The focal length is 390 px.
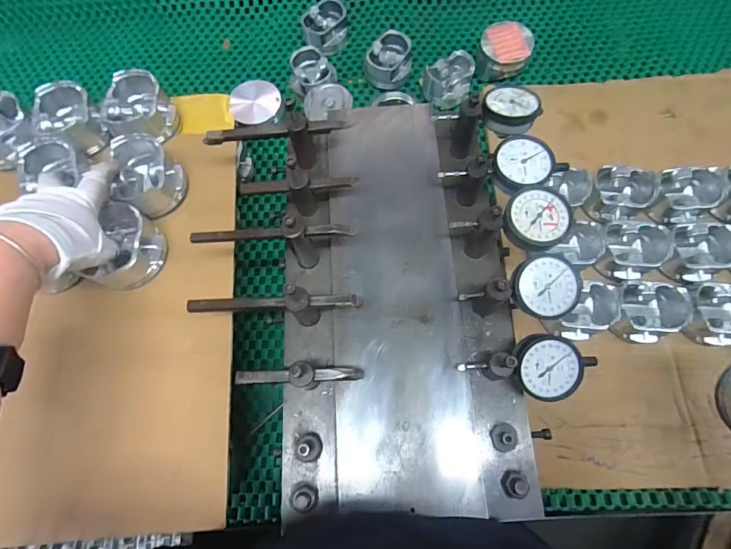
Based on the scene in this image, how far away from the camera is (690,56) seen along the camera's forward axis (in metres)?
0.656

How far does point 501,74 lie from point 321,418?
59.3 centimetres

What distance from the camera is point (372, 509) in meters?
0.316

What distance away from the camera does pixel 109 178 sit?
39.9 centimetres

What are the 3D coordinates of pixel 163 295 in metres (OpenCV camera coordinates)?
(-0.216, 0.022, 0.414)

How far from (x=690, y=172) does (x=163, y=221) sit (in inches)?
26.68

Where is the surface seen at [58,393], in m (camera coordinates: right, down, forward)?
(-0.311, 0.120, 0.392)

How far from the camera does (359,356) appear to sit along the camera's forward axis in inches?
14.01

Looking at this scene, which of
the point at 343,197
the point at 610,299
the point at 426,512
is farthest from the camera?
the point at 610,299

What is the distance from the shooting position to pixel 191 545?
1.810ft

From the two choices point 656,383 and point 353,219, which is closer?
point 353,219

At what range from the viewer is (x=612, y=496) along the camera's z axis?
0.444m

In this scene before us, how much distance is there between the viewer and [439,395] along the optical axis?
0.342m

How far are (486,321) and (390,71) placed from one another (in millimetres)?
446

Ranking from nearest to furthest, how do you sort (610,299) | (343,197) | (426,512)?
(426,512) → (343,197) → (610,299)

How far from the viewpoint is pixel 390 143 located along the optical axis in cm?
43.0

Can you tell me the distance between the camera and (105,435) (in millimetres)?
380

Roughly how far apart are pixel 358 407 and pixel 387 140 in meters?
0.283

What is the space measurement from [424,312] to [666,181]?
1.408ft

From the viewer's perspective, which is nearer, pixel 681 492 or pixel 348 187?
pixel 348 187

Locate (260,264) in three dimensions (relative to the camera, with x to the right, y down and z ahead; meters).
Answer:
(-0.149, -0.014, 0.552)

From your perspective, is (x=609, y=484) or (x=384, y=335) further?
(x=609, y=484)

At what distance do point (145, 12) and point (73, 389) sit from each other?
68.6cm
